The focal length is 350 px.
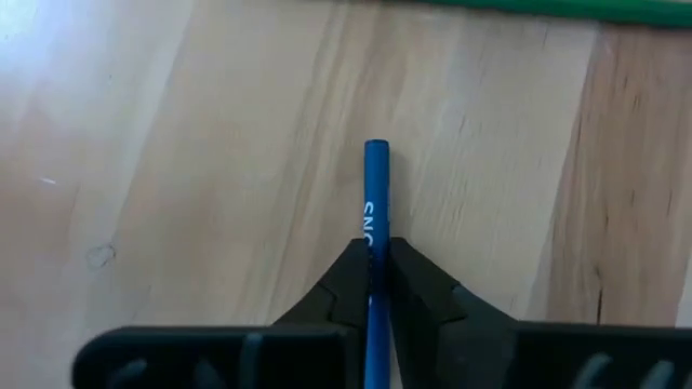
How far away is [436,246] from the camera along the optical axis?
0.106m

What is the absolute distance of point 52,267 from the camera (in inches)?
4.34

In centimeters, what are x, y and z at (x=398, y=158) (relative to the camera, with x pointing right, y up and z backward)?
(1.5, 1.2, -10.7)

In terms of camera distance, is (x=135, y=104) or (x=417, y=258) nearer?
(x=417, y=258)

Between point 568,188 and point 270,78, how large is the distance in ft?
0.319

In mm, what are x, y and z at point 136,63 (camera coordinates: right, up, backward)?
(-68, 43, -111)

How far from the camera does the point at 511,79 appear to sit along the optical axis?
0.107 m

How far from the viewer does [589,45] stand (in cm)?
10.6

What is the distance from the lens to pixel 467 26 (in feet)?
0.353

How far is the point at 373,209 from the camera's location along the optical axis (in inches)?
3.92

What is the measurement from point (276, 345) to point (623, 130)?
12.0 cm

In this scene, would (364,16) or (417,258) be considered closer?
(417,258)

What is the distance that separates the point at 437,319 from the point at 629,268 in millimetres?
81

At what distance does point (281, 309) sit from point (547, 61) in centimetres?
11.2

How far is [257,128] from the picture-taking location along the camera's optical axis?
10.9 centimetres

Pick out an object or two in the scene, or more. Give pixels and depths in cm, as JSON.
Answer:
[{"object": "blue pen", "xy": [375, 205], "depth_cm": 9.9}]

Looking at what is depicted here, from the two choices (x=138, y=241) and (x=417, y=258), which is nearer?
(x=417, y=258)

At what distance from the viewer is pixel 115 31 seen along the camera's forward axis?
4.41 inches
